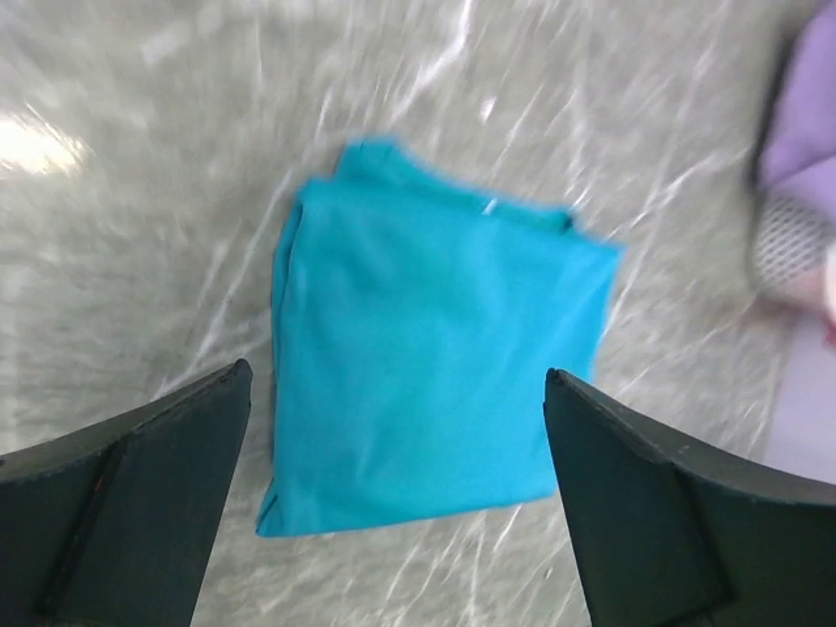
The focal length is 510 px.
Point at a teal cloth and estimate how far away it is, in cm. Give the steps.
Location: (431, 297)
Edge pixels: (386, 525), (463, 188)
Span in pixels = sqrt((463 - 386)**2 + (525 - 188)**2) = 346 px
Actual span ~ 21.0 cm
Depth = focal length * actual span / span in pixels = 510 * 21.0 / 346 = 31.0 cm
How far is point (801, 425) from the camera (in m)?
0.678
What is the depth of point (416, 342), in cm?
29.5
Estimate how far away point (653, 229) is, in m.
0.454
